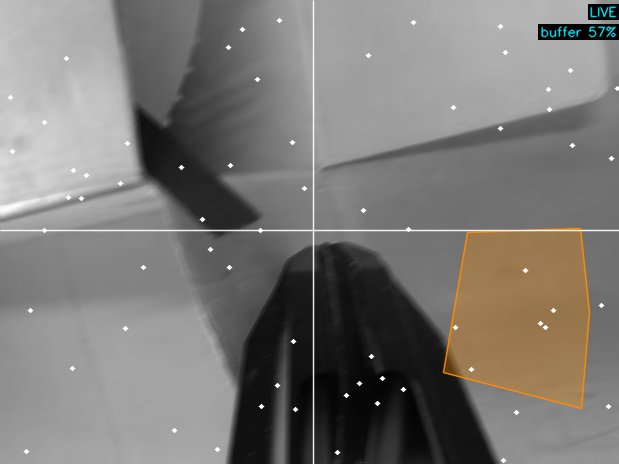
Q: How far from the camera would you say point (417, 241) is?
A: The depth is 4.9 inches.
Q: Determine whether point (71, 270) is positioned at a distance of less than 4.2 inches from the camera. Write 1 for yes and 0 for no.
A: 0
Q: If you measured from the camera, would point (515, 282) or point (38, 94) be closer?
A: point (38, 94)
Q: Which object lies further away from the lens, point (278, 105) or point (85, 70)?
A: Point (278, 105) is further.
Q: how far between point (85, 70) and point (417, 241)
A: Looks like 4.0 inches.
